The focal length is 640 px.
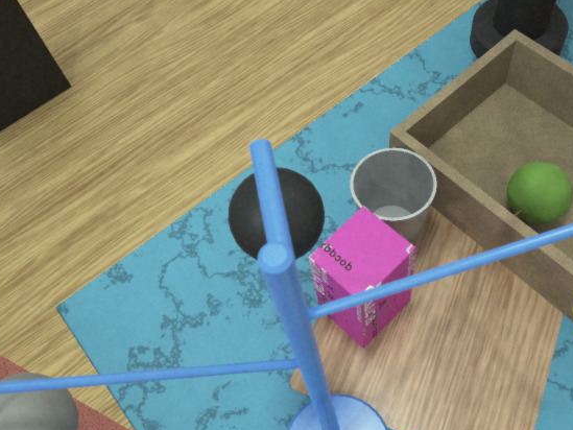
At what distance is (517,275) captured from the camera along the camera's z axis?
2.138ft

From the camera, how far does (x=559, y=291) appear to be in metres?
0.605

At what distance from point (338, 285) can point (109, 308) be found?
28.6cm

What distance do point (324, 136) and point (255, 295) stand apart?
0.720 ft

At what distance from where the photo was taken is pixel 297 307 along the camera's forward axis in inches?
10.30

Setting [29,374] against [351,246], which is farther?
[351,246]

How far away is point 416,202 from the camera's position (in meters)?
0.676

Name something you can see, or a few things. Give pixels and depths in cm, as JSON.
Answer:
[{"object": "box", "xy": [360, 269], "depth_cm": 54.3}, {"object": "ball", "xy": [23, 429], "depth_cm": 32.5}, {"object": "cup", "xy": [395, 188], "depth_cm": 68.4}]

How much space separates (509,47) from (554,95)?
2.97 inches

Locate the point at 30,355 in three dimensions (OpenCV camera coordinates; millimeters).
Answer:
(-588, 323, 1473)

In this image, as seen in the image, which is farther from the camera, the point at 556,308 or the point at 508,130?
the point at 508,130

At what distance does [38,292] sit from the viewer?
61.11 inches

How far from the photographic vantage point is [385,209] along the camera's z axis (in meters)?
0.707

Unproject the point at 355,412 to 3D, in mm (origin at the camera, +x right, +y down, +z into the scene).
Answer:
(65, 185, 593)

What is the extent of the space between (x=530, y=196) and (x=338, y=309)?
41.9 cm

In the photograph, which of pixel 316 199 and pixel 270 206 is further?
pixel 316 199

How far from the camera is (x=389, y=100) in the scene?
2.586ft

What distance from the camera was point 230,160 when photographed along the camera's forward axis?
167.5cm
